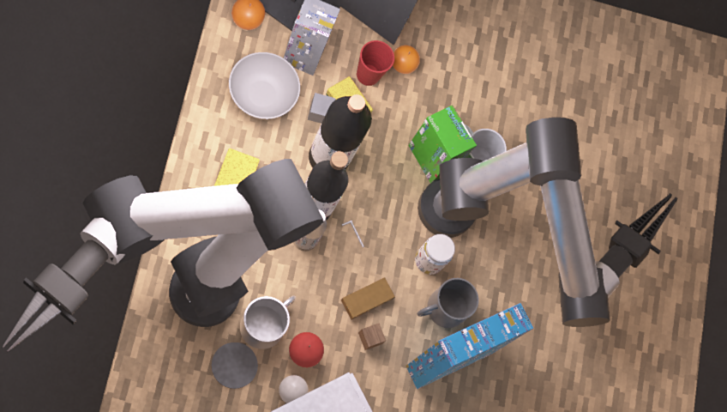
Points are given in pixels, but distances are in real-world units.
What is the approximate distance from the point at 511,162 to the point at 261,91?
1.937 ft

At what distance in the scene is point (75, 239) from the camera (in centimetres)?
321.9

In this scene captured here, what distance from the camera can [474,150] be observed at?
263.4cm

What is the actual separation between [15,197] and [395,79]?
1165mm

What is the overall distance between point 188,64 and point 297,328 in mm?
1222

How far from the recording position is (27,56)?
131.54 inches

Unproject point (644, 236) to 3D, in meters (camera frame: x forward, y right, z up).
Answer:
(2.503, 0.574, -0.062)

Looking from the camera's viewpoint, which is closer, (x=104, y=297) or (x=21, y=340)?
(x=21, y=340)

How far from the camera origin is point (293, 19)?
2.635 meters

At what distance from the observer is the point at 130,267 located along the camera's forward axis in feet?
10.583

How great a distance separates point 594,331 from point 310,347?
619 millimetres

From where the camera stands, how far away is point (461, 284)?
8.142 ft

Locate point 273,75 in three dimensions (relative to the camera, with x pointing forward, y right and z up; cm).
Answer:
(258.6, -19.1, 27.6)

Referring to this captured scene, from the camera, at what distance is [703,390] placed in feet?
11.289

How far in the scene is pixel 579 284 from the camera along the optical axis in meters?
2.392

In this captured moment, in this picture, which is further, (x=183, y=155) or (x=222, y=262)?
(x=183, y=155)

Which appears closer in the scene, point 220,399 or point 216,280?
point 216,280
